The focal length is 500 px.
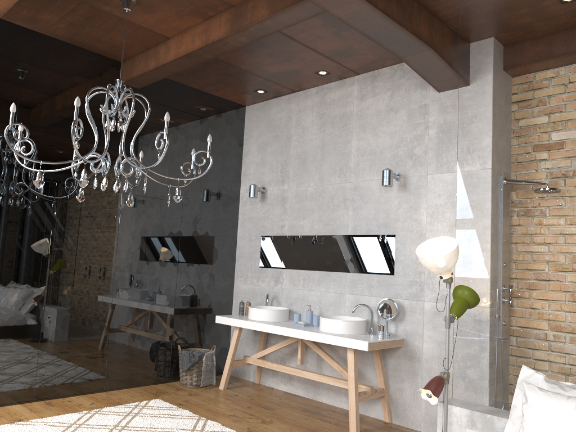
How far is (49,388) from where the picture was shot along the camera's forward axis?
4581 mm

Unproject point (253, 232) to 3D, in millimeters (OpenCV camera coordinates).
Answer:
(-412, 194, 6042)

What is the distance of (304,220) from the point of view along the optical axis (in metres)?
5.49

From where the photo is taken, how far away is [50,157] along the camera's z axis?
15.3ft

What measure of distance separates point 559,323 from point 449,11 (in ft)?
7.91

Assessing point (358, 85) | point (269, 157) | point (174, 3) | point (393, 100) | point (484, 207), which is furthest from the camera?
point (269, 157)

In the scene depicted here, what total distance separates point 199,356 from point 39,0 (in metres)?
3.63

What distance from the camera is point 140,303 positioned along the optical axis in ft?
17.3

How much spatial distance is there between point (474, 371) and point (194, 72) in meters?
3.98

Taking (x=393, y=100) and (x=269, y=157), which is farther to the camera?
(x=269, y=157)

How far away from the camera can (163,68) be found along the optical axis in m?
4.73

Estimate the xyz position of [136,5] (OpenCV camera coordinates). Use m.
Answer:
(-1.22, -1.70, 4.03)

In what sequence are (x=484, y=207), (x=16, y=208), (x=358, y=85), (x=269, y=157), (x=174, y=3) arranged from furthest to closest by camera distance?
(x=269, y=157)
(x=358, y=85)
(x=16, y=208)
(x=174, y=3)
(x=484, y=207)

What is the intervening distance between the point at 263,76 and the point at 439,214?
2.40 meters

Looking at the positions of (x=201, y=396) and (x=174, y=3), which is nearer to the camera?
(x=174, y=3)

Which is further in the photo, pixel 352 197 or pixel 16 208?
pixel 352 197

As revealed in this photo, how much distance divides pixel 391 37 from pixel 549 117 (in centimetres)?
124

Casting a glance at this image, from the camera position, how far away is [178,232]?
563 centimetres

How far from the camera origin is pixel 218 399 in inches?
193

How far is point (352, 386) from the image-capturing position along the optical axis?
421 centimetres

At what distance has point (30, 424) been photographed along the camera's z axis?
12.6 ft

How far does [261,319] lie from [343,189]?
158 centimetres

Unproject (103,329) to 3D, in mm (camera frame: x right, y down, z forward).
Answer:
(-1837, 1136, 4973)
